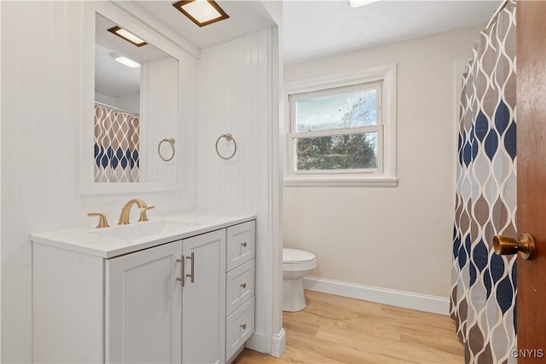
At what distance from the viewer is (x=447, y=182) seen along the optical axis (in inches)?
85.3

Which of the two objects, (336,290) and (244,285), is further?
(336,290)

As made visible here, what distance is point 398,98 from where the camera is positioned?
234 centimetres

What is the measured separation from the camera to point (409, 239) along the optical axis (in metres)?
2.30

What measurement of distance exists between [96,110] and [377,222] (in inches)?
89.3

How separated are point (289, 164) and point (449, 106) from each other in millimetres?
1500

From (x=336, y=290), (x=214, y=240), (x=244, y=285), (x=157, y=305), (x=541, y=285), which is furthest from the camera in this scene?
(x=336, y=290)

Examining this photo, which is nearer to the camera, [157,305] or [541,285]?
[541,285]

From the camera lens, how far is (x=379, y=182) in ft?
7.84

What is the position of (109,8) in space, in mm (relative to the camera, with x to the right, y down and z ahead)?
(-850, -901, 1363)

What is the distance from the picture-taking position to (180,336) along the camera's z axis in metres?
1.14

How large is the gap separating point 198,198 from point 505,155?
1.87m

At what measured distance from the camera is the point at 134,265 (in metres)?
0.93

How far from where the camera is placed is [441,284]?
2.20m

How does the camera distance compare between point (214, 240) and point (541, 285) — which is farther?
point (214, 240)

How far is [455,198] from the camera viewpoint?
2117mm

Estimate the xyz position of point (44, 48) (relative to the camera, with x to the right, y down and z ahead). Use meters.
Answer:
(-0.97, -0.57, 1.11)

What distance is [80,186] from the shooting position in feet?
4.09

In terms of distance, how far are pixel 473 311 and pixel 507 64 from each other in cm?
137

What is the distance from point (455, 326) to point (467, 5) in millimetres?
2349

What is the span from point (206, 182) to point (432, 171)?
6.14ft

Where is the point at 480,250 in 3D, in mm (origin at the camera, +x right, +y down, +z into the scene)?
(1210, 398, 1526)

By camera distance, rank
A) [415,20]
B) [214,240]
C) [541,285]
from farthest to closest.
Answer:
[415,20] → [214,240] → [541,285]
